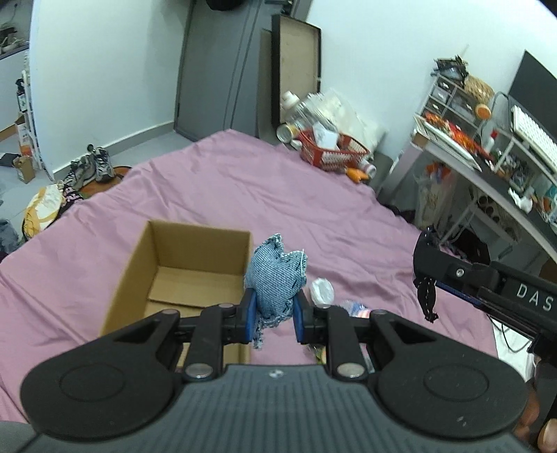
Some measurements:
Pixel (184, 99) farther than the grey door at (216, 70) by (centimeters)? No need to be exact. Don't use digits. Twenty-four centimetres.
Quick one: depth of the blue denim soft pouch at (275, 279) (centimeters)? No need to be exact. Don't use digits. Fourteen centimetres.
Which one is deeper in the image, the red basket at (330, 154) or the pink bed sheet at (244, 195)? The red basket.
quick check: pixel (339, 106) or pixel (402, 243) closer to cam? Pixel (402, 243).
How far into the scene is pixel (168, 54), counting from the camera (centimeters)? No need to be exact. Don't use digits. One hundred nineteen centimetres.
Tell me if pixel (403, 30) is farther away than pixel (408, 193). Answer yes or no. No.
the depth at pixel (102, 125) (centimeters)? No need to be exact. Don't use digits. One hundred twelve centimetres.
